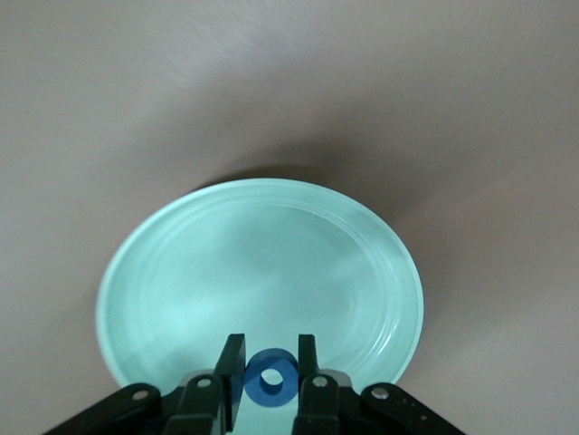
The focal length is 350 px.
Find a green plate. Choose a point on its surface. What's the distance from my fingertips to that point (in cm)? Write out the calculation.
Where the fingertips would meet: pixel (270, 354), depth ≈ 16.4 cm
Green plate: pixel (272, 260), depth ≈ 21.9 cm
Ahead = object depth - fingertip depth = 21.9 - 16.4 = 5.5 cm
Right of the fingertips ≈ -0.2 cm
Down from the fingertips ≈ -3.8 cm
Straight-line distance = √(ahead² + right² + down²) = √(5.5² + (-0.2)² + (-3.8)²) = 6.7 cm
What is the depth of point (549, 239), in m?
0.239
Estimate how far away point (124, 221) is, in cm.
20.9
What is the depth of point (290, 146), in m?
0.201
